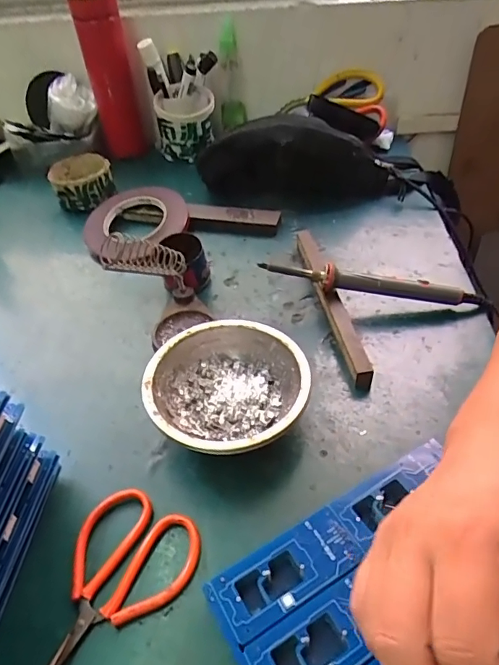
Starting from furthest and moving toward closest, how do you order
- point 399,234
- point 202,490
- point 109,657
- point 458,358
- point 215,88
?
point 215,88 > point 399,234 > point 458,358 > point 202,490 > point 109,657

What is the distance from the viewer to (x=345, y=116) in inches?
26.77

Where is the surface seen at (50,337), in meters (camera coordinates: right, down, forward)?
(-0.203, 0.006, 0.476)

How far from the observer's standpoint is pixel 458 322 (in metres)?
0.463

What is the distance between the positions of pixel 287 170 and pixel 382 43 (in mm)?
245

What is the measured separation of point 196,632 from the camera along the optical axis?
0.285 metres

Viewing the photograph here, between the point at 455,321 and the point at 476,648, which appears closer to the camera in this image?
the point at 476,648

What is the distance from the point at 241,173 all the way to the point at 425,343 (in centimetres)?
34.0

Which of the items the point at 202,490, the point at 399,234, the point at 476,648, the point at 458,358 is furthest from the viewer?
the point at 399,234

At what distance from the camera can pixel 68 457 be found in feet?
1.255

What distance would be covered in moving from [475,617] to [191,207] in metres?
0.540

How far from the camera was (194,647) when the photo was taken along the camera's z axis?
0.918 ft

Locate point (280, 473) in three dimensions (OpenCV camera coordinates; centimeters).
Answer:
(2.4, 10.8, 35.9)

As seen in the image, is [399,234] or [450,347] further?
[399,234]

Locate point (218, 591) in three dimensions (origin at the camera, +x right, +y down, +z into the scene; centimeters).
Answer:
(-1.9, 15.8, 28.4)

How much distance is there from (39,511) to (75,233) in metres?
0.399

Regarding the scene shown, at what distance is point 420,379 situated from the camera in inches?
16.21

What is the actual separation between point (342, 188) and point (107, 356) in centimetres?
38.4

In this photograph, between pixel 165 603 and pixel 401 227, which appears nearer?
pixel 165 603

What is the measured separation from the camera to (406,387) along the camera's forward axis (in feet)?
1.341

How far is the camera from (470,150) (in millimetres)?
746

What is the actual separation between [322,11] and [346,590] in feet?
2.236

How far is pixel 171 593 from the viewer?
0.298 m
